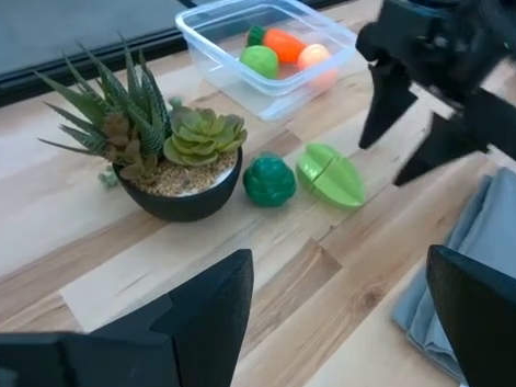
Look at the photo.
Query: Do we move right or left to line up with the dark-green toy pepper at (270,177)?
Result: left
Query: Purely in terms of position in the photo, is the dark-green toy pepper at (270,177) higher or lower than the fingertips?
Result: higher
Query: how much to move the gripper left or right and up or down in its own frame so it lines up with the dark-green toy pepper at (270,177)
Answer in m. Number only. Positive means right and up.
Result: (-0.043, -0.033)
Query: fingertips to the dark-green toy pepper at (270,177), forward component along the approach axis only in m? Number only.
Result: 0.210
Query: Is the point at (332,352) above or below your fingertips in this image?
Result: below
